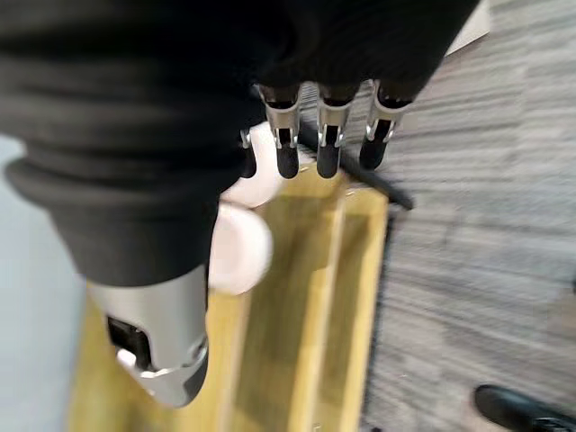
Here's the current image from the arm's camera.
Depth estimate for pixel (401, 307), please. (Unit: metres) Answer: 0.611 m
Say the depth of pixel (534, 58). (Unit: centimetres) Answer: 51.4 cm
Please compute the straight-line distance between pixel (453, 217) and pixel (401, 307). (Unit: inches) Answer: 8.5 in
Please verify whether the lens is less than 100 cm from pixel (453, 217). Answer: yes
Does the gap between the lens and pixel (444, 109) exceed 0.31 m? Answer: yes
